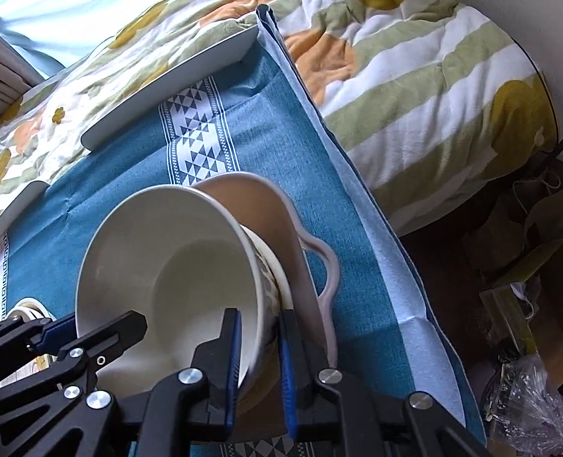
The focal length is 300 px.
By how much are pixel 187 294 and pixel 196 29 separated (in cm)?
76.1

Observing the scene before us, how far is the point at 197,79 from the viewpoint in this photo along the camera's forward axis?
299mm

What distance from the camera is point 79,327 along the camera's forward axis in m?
0.121

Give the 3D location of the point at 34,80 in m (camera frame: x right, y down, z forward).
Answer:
(-1.206, -0.774, 0.971)

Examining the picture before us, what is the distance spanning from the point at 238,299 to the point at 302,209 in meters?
0.097

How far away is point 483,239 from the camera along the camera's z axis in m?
0.704

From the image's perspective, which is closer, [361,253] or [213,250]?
[213,250]

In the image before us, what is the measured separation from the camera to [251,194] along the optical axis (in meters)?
0.165

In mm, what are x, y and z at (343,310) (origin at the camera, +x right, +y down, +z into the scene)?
(41, 53, 189)

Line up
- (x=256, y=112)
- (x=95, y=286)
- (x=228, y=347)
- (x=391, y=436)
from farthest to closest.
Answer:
(x=256, y=112), (x=95, y=286), (x=228, y=347), (x=391, y=436)

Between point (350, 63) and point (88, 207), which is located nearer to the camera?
point (88, 207)

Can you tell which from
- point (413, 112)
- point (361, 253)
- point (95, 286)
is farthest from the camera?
point (413, 112)

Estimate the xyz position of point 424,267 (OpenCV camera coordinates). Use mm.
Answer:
(450, 116, 859)

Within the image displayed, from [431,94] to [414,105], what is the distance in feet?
0.145

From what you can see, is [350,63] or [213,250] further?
[350,63]

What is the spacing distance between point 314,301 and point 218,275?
0.167 feet

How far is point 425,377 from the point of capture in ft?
0.515

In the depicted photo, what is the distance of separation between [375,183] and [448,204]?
22.6 centimetres

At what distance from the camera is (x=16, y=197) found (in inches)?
13.26

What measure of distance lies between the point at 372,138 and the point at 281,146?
0.233 metres

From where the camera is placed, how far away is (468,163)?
0.433 m

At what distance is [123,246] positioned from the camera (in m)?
0.140

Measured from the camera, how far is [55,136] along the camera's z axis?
0.758 m
